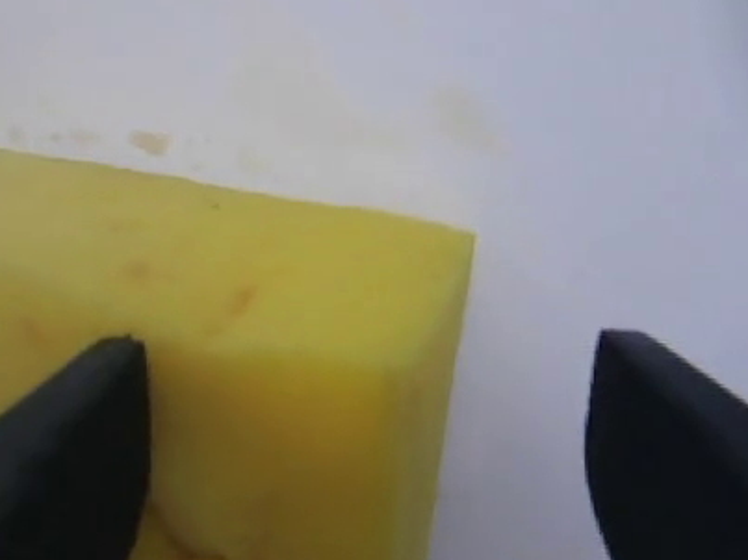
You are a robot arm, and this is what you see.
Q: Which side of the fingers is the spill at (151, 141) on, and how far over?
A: 4.3 cm to the left
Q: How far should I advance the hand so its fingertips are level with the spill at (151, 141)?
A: Approximately 7.1 cm
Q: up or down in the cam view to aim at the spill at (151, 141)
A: Up
